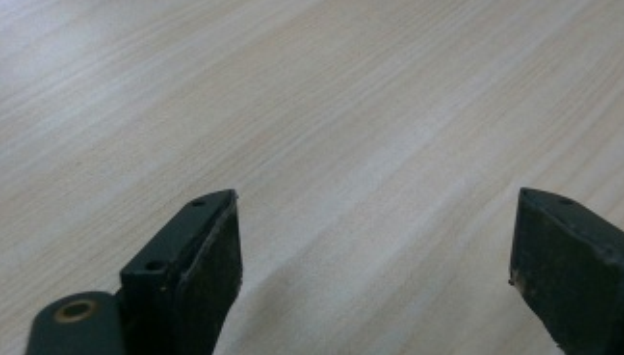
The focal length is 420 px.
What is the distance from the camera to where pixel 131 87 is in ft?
0.54

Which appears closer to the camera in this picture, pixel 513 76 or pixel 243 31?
pixel 513 76

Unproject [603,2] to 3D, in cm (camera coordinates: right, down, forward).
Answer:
(12.8, -7.6, 17.3)

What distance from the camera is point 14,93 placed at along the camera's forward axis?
0.17 metres

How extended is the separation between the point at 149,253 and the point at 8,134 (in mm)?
118

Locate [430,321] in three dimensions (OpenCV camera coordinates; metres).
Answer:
(0.033, 0.040, 0.113)

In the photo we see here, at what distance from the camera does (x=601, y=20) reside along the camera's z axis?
16.8cm

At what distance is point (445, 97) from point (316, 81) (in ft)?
0.16

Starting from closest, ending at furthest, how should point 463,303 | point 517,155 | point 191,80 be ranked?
point 463,303
point 517,155
point 191,80

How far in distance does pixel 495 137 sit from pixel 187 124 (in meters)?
0.11

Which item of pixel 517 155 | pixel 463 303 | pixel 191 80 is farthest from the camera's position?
pixel 191 80

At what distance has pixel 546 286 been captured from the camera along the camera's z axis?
0.08 metres

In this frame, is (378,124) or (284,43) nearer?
(378,124)

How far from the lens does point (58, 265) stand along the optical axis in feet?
0.42

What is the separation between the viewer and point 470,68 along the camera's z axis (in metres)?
0.16

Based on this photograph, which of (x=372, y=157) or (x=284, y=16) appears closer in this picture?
(x=372, y=157)

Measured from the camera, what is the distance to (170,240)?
77 millimetres

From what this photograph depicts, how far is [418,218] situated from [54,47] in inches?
6.28

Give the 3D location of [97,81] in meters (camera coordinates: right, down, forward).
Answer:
(-0.081, -0.036, 0.166)

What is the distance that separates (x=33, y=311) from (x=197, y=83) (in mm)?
90

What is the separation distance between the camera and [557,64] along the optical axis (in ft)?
0.52

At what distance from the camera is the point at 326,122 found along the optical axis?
0.15m

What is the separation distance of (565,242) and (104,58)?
0.564 feet
